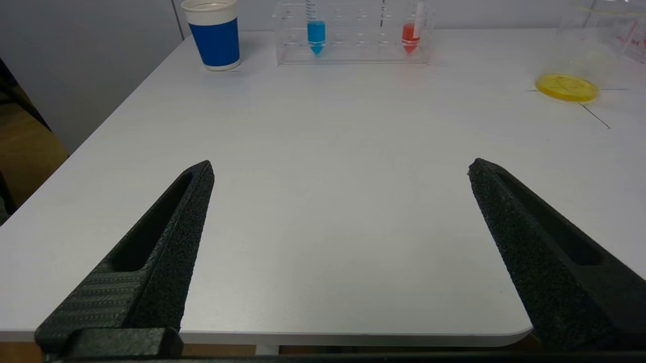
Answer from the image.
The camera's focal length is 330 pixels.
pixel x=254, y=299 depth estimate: 22.3 centimetres
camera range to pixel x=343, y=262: 24.2 centimetres
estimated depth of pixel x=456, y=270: 23.4 centimetres
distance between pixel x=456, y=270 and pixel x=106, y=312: 22.4 centimetres
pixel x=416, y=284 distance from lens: 22.7 centimetres
